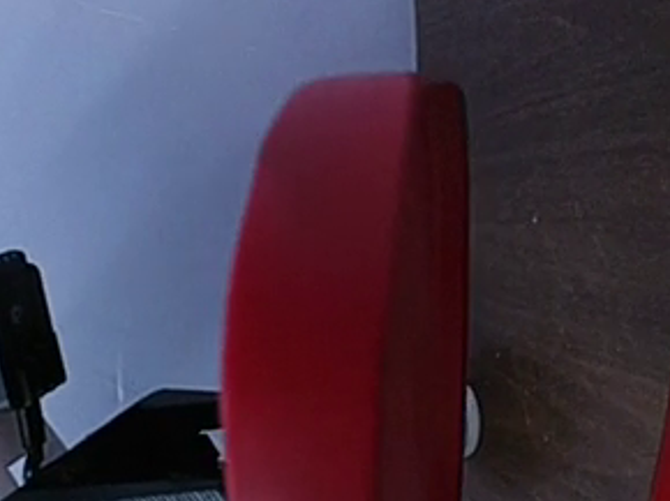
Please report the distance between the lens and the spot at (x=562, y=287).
Its depth is about 0.370 metres.

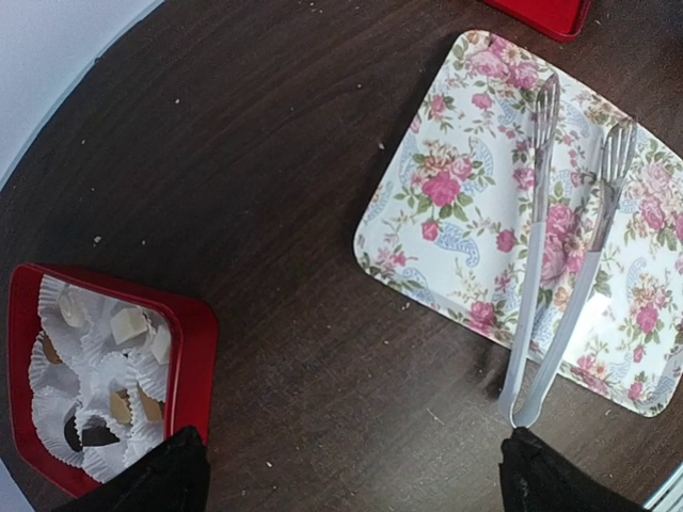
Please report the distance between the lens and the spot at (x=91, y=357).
Its depth is about 0.233 metres.

